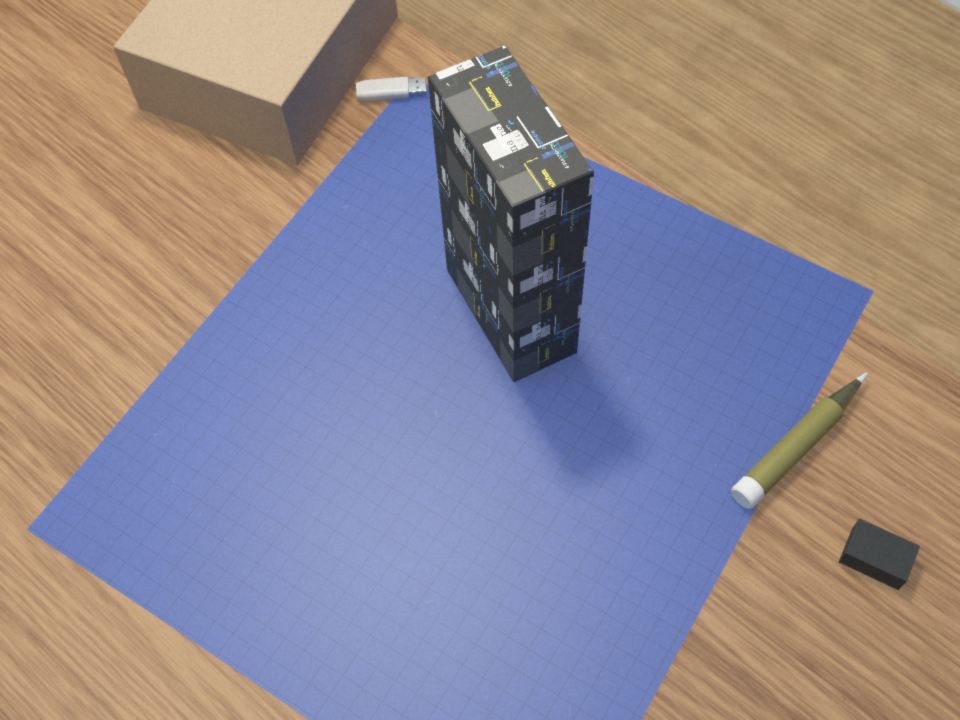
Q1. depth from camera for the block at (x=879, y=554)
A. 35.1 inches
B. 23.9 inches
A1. B

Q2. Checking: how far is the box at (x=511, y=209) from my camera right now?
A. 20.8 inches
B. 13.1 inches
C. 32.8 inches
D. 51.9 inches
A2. A

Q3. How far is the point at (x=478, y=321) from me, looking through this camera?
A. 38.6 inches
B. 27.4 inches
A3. B

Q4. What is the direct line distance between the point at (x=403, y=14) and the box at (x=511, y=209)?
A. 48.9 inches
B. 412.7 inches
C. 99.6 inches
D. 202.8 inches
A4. A

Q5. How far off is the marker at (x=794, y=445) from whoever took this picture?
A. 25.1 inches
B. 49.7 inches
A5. A

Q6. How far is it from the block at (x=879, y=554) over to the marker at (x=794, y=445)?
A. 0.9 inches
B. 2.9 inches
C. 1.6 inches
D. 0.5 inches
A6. B

